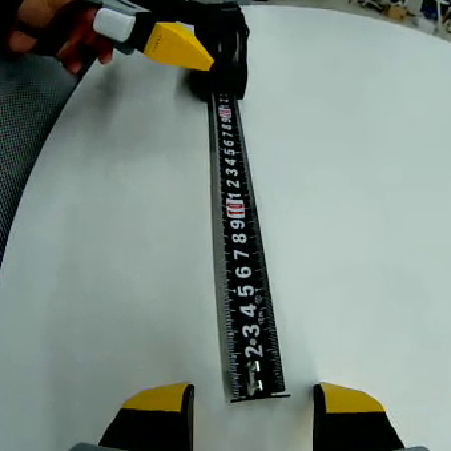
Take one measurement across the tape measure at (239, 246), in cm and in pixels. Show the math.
Actual size ~ 2.5 cm
Opposite edges: (216, 250), (261, 243)
Size in the image = sqrt((261 - 216)**2 + (250 - 243)**2) = 46 px
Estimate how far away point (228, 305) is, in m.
0.139
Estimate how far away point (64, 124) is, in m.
0.223
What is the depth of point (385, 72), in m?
0.278
